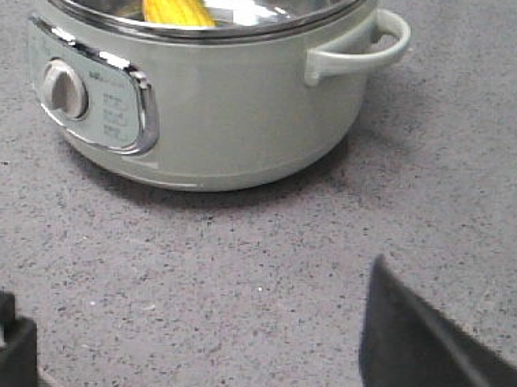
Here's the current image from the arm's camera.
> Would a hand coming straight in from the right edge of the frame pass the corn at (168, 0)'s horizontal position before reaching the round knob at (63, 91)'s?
Yes
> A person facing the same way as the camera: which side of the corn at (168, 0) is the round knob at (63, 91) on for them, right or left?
Left
